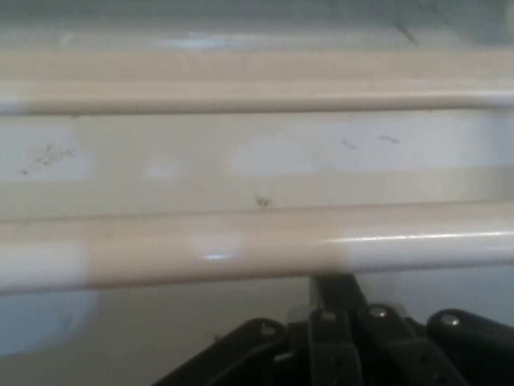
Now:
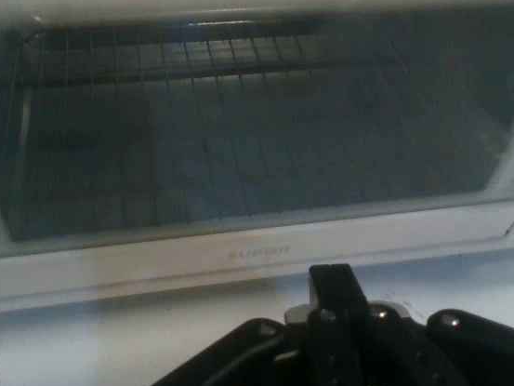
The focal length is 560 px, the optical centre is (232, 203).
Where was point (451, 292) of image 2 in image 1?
[484, 0]
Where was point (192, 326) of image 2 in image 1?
[179, 1]
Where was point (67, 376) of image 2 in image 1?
[28, 31]
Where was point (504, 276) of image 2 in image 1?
out of view
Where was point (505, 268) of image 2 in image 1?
out of view
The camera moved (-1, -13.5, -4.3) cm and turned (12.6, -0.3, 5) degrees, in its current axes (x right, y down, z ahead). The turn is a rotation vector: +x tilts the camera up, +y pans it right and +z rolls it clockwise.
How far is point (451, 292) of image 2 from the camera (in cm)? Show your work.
Match in image 1: (484, 0)
Lens distortion: small
Without the rotation = (484, 0) rotated by (-12.6, 0.3, -5) degrees = (461, 111)
Parallax in y = 111 - 292 = -181 px
Pixels from centre = 111 - 203 = -92 px
Depth = (focal length · move down - pixels from centre · move ahead) / parallax = (560 · (-13.5) - (-92) · (-4.3)) / (-181) = (-7560 - 395.6) / (-181) = -7955.6 / (-181) = 44.0 cm
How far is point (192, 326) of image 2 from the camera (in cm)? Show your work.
Match in image 1: (179, 1)
Lens distortion: small
Without the rotation = (179, 1) rotated by (-12.6, 0.3, -5) degrees = (173, 137)
Parallax in y = 137 - 326 = -189 px
Pixels from centre = 137 - 203 = -66 px
Depth = (focal length · move down - pixels from centre · move ahead) / parallax = (560 · (-13.5) - (-66) · (-4.3)) / (-189) = (-7560 - 283.8) / (-189) = -7843.8 / (-189) = 41.5 cm
